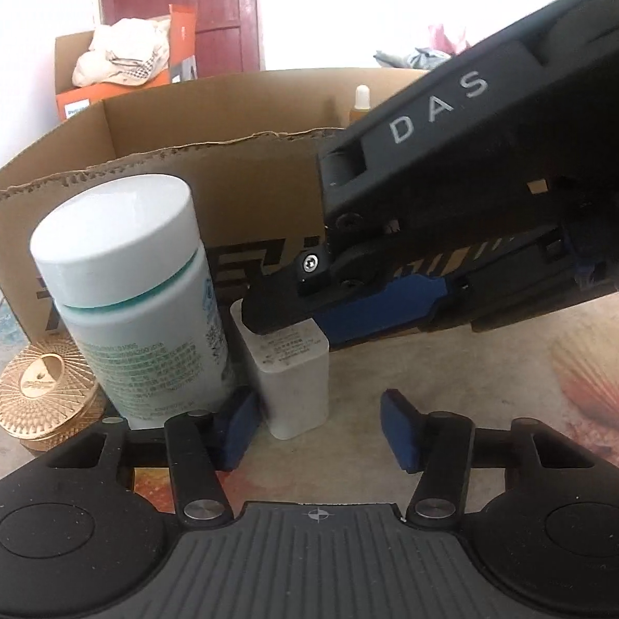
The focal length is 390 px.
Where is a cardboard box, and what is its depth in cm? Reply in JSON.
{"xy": [241, 191], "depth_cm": 13.0}
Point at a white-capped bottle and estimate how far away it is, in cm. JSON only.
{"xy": [132, 295], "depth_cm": 8.9}
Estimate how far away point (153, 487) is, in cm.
13.8
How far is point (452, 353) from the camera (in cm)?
19.4
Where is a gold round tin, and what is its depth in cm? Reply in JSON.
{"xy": [43, 389], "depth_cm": 12.2}
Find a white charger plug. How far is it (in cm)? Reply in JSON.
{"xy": [296, 386], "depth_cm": 13.8}
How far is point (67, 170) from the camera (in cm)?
19.8
